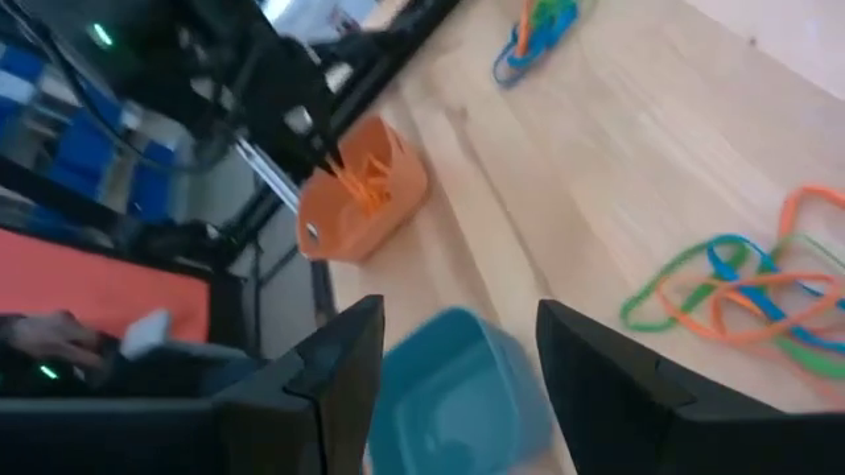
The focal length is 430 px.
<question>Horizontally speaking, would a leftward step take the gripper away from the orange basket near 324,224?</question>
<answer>no</answer>
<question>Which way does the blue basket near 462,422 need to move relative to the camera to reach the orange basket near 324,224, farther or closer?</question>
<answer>farther</answer>
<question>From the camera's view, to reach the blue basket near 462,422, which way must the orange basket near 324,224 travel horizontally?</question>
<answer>right</answer>
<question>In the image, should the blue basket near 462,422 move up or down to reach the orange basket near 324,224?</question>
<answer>up</answer>
